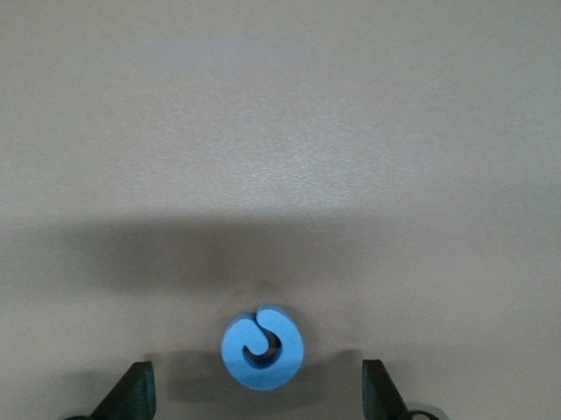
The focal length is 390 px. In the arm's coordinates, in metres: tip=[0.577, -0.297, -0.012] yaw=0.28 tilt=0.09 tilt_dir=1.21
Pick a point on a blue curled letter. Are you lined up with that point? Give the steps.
Blue curled letter: at (245, 334)
Going straight down, the gripper lands at: (258, 369)
Offset right in the image: about -0.005 m
Offset up in the image: about 0.020 m
Image right, in the arm's axes = (cos(yaw), sin(yaw)) = (cos(0.28), sin(0.28)) = (0.961, 0.276)
Image up, in the arm's axes = (-sin(yaw), cos(yaw)) = (-0.276, 0.961)
Move = offset right * image right + offset up * image up = -0.005 * (0.961, 0.276) + 0.020 * (-0.276, 0.961) = (-0.010, 0.018) m
New position = tip + move = (0.577, -0.297) + (-0.010, 0.018) = (0.567, -0.279) m
Length of the move = sqrt((-0.010)^2 + 0.018^2) = 0.021 m
Lined up (within 0.02 m)? 0.021 >= 0.02, so no
